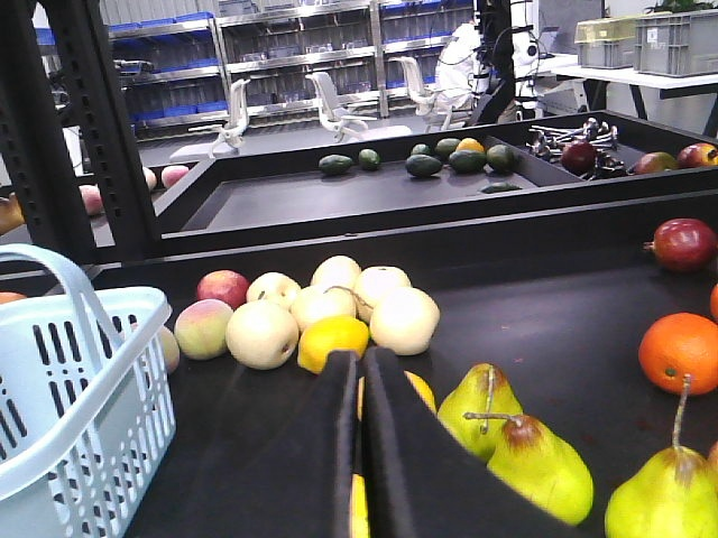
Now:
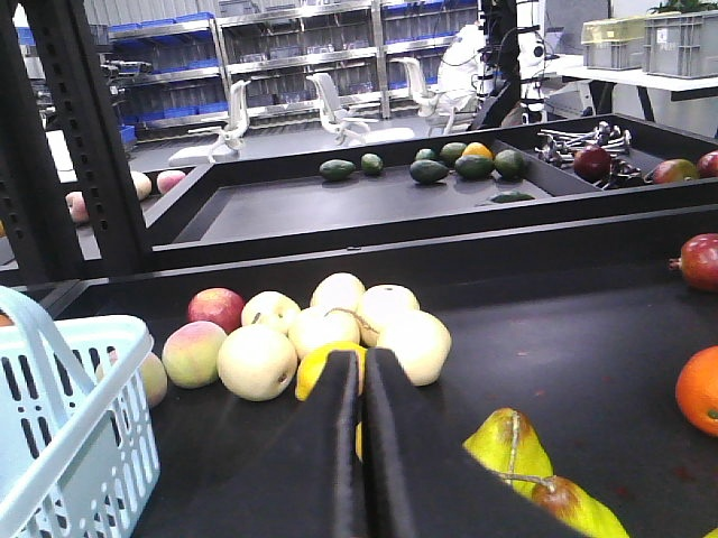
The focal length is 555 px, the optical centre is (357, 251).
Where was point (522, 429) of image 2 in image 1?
[497, 381]
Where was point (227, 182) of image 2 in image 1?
[229, 176]
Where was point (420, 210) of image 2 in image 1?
[414, 200]
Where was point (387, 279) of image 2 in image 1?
[382, 261]
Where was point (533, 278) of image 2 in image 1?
[518, 262]
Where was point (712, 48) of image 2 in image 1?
[700, 47]
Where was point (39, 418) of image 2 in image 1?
[66, 381]
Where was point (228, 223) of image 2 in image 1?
[231, 213]
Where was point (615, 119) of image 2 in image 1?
[603, 115]
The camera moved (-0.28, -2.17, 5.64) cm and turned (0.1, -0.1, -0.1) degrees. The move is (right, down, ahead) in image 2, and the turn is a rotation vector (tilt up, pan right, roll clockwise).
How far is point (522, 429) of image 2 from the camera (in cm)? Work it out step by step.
Same point in image 1: (497, 381)
Lens distortion: small
Without the rotation = (497, 381) rotated by (-0.1, 0.1, 0.1) degrees = (498, 382)
Shift in y = 382 − 429 = -47 px
Pixels from centre = 382 − 251 = 131 px
Depth = (focal length × move down − pixels from centre × move ahead) / shift = (555 × (-2.17) − 131 × 5.64) / (-47) = (-1204.35 − 738.84) / (-47) = -1943.19 / (-47) = 41.3 cm
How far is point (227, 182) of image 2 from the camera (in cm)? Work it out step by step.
Same point in image 1: (229, 176)
Lens distortion: small
Without the rotation = (229, 176) rotated by (-0.1, 0.1, 0.1) degrees = (230, 177)
Shift in y = 177 − 182 = -5 px, too small to triangulate
Estimated depth ≈ 160.5 cm
